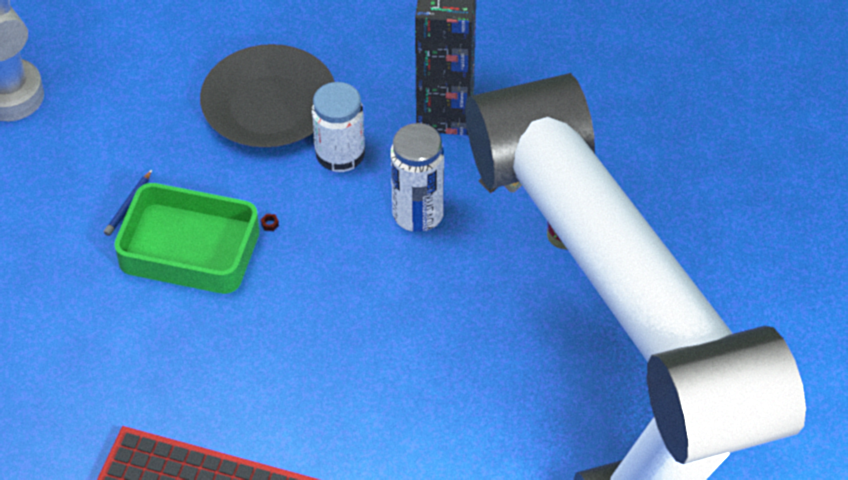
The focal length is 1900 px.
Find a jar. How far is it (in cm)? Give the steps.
Location: (417, 177)
Edge pixels: (392, 177), (443, 177)
Size in the image = 443 - 392 = 51 px
Real size ≈ 5.9 cm
Depth = focal length × real size / size in the image = 1900 × 5.9 / 51 = 219.8 cm
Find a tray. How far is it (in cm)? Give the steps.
Location: (187, 238)
Edge pixels: (122, 224), (252, 251)
Size in the image = √((252 - 122)² + (251 - 224)²) = 133 px
Real size ≈ 15.7 cm
Depth = focal length × real size / size in the image = 1900 × 15.7 / 133 = 224.3 cm
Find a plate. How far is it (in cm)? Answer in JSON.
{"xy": [263, 94], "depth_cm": 239.9}
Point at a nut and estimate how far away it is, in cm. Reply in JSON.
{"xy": [269, 226], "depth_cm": 226.5}
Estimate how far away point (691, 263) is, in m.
2.243
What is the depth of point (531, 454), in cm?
208.8
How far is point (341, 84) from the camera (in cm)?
227.2
